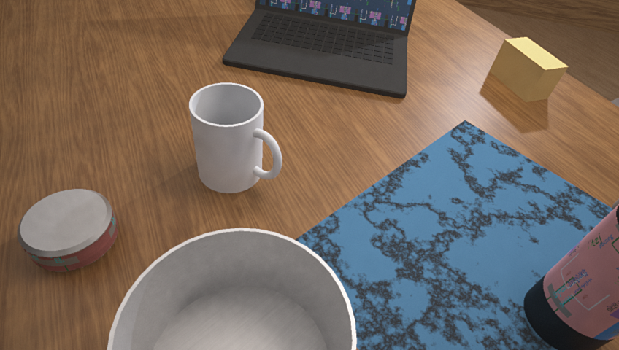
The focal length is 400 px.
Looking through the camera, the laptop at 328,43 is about 29.3 inches away.
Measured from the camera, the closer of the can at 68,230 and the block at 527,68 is the can.
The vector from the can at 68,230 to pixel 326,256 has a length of 10.3 inches.
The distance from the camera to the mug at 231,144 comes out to 16.9 inches.
